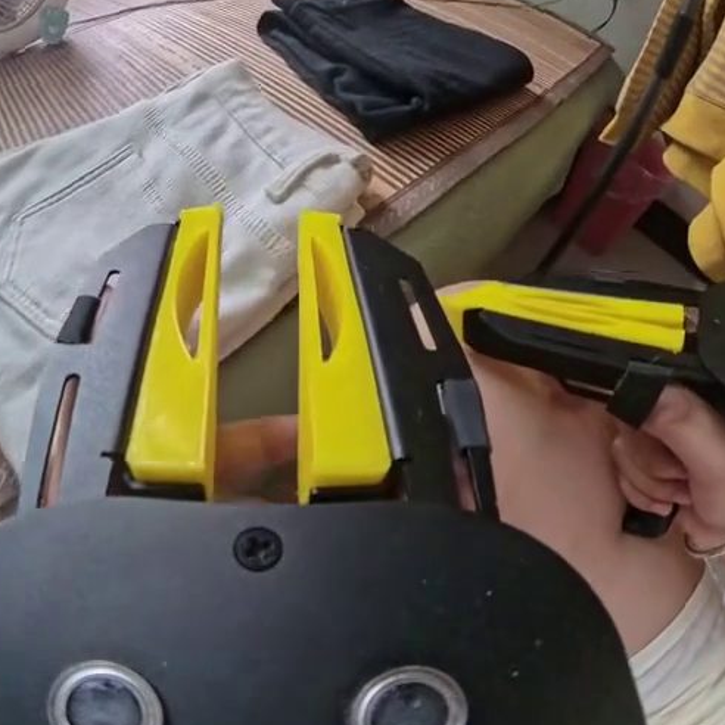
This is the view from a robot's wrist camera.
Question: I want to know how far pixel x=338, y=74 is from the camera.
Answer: 47.3 cm

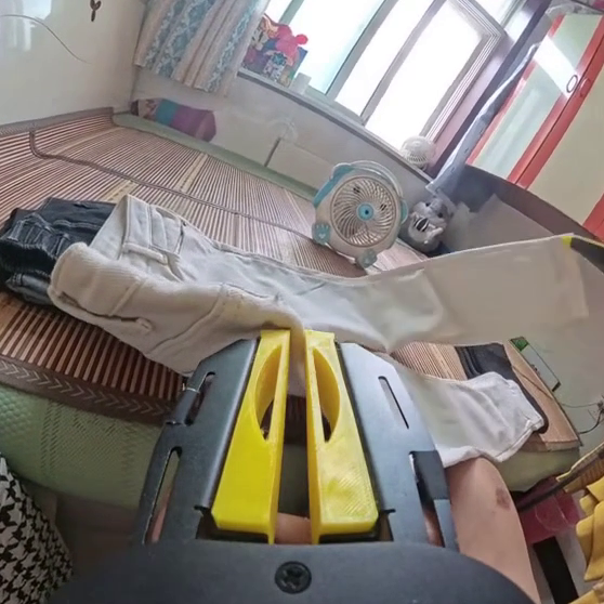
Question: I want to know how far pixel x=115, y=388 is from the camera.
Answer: 31.6 cm

